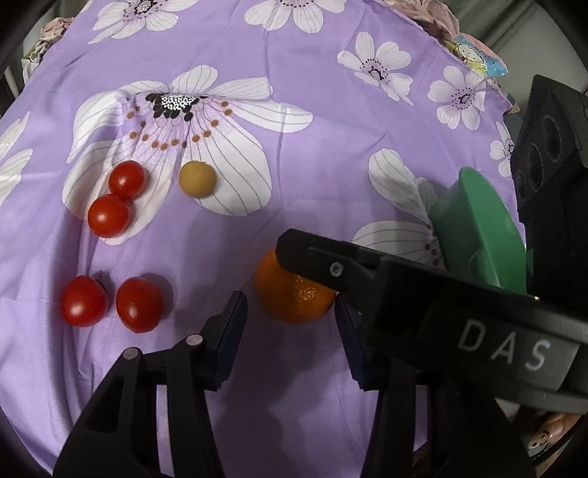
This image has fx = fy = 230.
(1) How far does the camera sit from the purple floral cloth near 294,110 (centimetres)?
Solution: 17.1cm
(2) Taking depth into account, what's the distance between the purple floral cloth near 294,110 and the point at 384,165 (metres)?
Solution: 0.096m
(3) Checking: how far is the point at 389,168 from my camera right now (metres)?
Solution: 0.193m
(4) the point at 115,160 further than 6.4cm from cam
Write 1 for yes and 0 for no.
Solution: 1
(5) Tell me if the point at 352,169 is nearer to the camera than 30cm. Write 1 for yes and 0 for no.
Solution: 1
